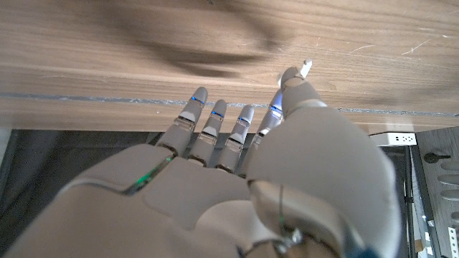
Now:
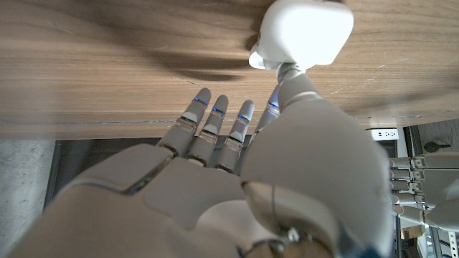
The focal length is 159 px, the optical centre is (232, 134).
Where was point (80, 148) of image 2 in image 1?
[43, 142]
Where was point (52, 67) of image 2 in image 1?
out of view
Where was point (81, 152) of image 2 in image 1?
[45, 146]
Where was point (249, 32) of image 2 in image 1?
out of view
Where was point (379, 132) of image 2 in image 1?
[396, 136]
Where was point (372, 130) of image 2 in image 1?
[388, 133]
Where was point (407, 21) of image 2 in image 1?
out of view
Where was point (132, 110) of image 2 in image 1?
[97, 69]
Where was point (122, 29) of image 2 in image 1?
out of view
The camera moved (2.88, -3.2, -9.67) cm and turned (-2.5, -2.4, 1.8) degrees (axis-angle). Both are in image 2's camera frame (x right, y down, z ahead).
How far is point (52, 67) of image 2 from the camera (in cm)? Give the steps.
Same point in image 1: out of view, so can't triangulate
Estimated depth ≈ 15.0 cm
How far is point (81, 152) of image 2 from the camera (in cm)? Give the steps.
Same point in image 1: (45, 146)
Lens distortion: small
With the camera's turn undone = (45, 146) rotated by (2.5, 2.4, -1.8) degrees = (61, 144)
Disparity in x = 61 - 81 = -20 px
Pixels from centre = 61 - 232 = -171 px
Depth = (focal length × move right - pixels from centre × move ahead) / disparity = (159 × 2.88 - (-171) × (-9.67)) / (-20) = (457.92 - 1653.57) / (-20) = -1195.65 / (-20) = 59.8 cm
